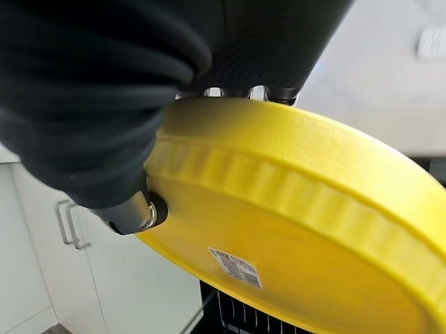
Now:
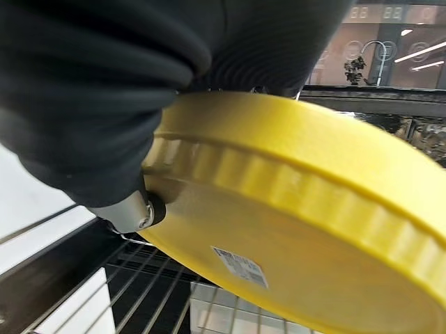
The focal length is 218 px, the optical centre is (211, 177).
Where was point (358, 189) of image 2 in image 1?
moved
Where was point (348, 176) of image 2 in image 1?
moved
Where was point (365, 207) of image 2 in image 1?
moved
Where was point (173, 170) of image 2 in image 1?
moved
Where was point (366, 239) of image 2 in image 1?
moved
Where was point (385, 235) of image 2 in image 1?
moved
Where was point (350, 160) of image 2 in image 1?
moved
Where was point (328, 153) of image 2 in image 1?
moved
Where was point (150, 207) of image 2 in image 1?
on the gripper
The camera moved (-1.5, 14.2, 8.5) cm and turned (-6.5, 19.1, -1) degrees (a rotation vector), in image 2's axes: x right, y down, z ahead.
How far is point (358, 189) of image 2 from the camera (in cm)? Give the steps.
In image 1: it moved, so can't triangulate
Depth by eye ~ 6.4 cm
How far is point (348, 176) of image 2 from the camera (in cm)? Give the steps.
In image 1: it moved, so can't triangulate
Depth by eye ~ 6.5 cm
